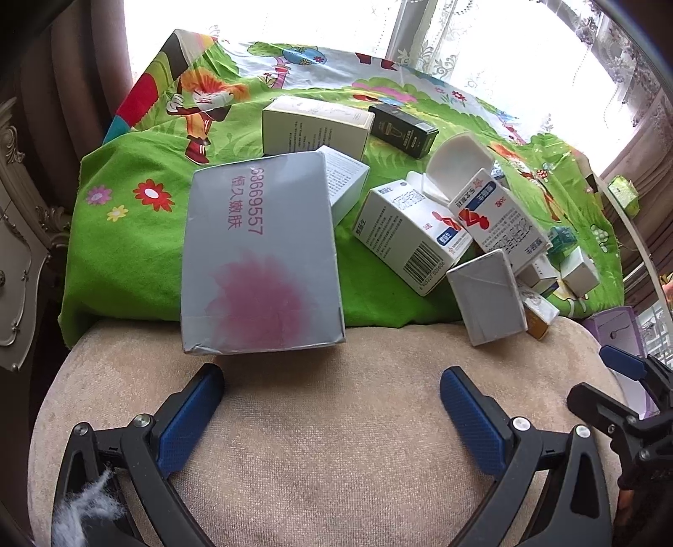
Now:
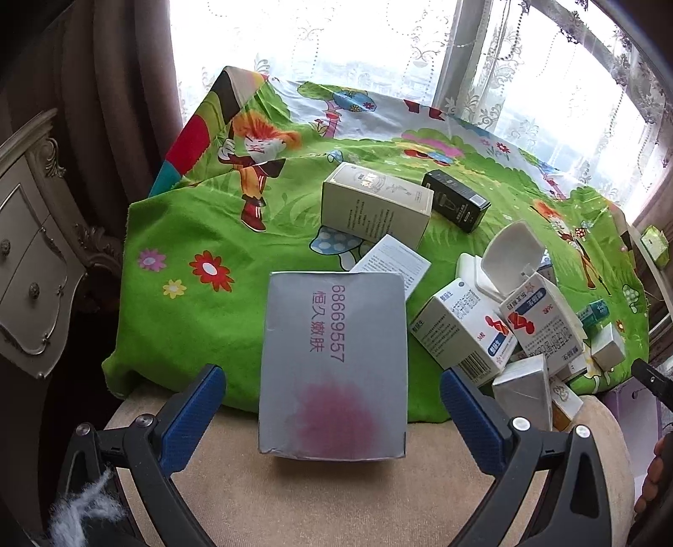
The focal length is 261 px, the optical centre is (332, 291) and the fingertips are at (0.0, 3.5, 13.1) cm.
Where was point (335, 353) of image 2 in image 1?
[253, 226]
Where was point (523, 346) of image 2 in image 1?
[479, 243]
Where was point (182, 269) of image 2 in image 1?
[126, 198]
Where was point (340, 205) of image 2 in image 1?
[280, 130]
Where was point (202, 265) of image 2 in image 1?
[145, 190]
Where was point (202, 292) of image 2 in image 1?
[142, 213]
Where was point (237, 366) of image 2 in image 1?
[170, 273]
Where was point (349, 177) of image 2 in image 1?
[287, 105]
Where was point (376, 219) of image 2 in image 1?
[315, 138]
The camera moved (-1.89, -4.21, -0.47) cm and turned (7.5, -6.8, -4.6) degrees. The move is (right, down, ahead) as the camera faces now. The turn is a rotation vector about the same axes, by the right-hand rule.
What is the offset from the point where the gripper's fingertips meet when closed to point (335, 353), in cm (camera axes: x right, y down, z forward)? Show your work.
In image 1: (253, 226)
Lens distortion: small
With the camera's turn undone = (253, 226) rotated by (-7.5, 6.8, 4.6) degrees = (291, 258)
Shift in y = 258 - 353 = -95 px
Pixels from centre = 258 - 291 = -33 px
Depth = (focal length × move down - pixels from centre × move ahead) / shift = (261 × (-4.21) - (-33) × (-0.47)) / (-95) = (-1098.81 - 15.51) / (-95) = -1114.32 / (-95) = 11.7 cm
Right of the camera = (x - centre x) × depth / focal length = (335 - 332) × 11.7 / 261 = 0.1 cm
Down from the camera = (y - centre y) × depth / focal length = (353 - 291) × 11.7 / 261 = 2.8 cm
Offset = (right, down, depth) - fingertips = (0.1, 2.8, 11.7) - (0.0, 3.5, 13.1) = (0.1, -0.7, -1.4) cm
Between the fingers? yes
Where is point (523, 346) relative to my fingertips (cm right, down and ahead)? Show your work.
In image 1: (479, 243)
Lens distortion: too large to triangulate
Depth by eye ≈ 14.4 cm
Right of the camera ≈ 13.5 cm
Down from the camera ≈ 3.9 cm
Offset = (right, down, depth) - fingertips = (13.5, 3.9, 14.4) - (0.0, 3.5, 13.1) = (13.5, 0.4, 1.3) cm
Between the fingers? no
